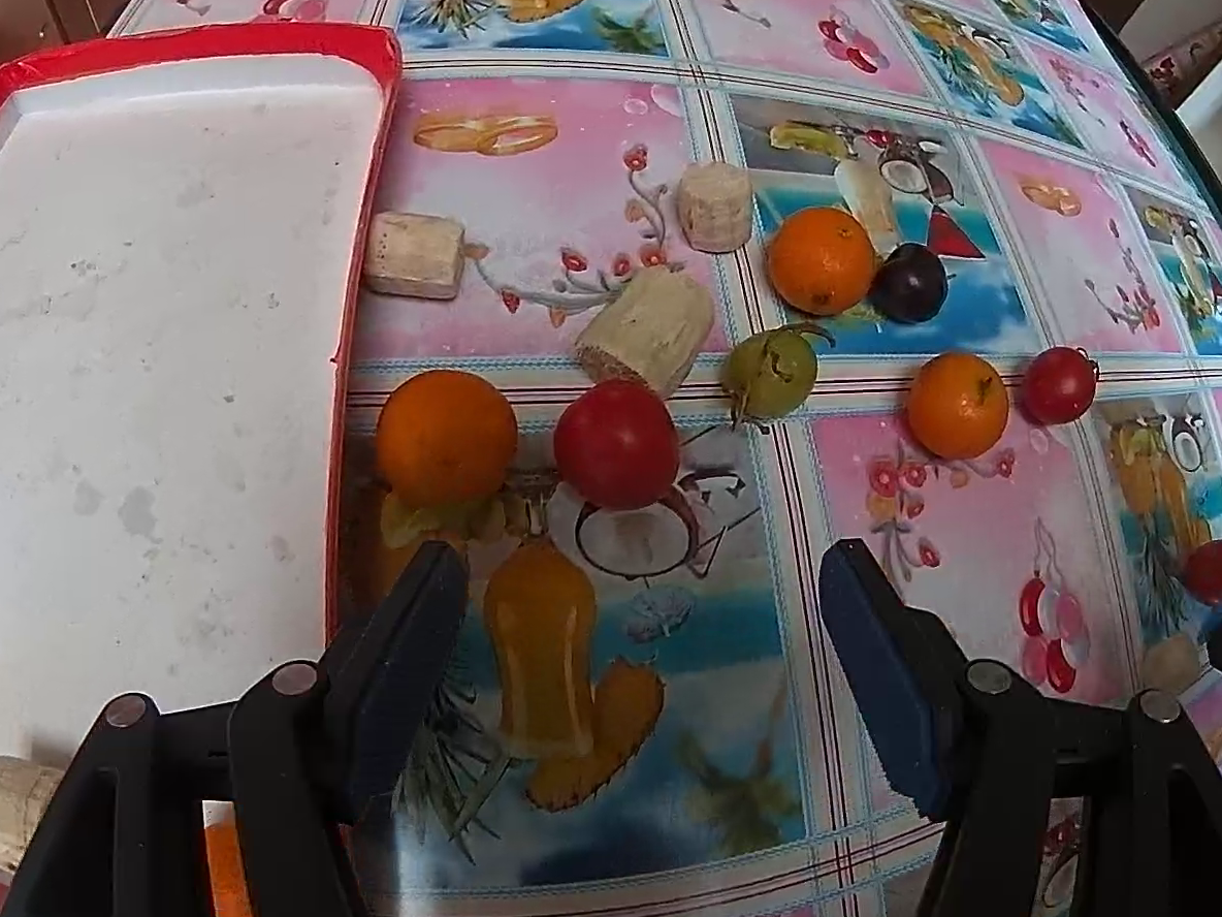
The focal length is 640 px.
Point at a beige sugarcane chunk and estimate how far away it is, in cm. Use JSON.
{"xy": [647, 337], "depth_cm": 16.7}
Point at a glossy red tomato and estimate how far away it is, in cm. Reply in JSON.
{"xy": [612, 439], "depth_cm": 15.2}
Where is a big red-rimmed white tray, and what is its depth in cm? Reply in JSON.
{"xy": [96, 379], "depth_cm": 14.1}
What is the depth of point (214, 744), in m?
0.06
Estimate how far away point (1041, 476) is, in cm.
20.6
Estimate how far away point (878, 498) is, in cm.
18.8
